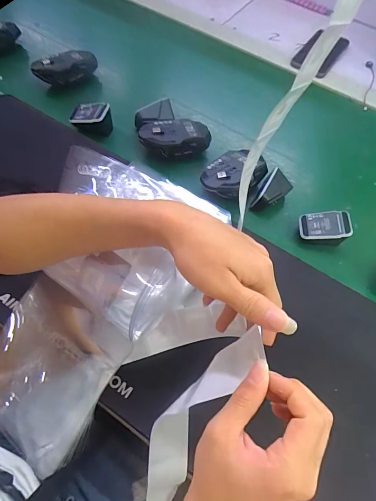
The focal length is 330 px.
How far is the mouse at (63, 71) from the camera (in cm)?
68.7
